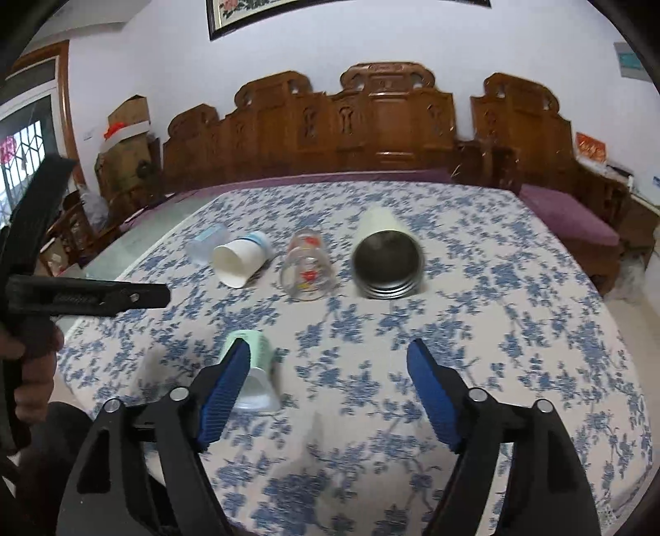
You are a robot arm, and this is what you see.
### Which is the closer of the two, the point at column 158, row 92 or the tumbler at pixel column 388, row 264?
The tumbler at pixel column 388, row 264.

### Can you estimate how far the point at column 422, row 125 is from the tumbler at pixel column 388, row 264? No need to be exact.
Approximately 119 centimeters.

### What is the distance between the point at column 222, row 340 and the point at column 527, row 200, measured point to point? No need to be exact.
Approximately 109 centimeters.

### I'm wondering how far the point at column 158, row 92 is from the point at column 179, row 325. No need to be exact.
Approximately 229 centimeters.

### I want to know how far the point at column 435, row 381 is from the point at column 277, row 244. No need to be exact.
Approximately 42 centimeters.

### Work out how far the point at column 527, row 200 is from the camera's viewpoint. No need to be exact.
Approximately 74 centimeters.

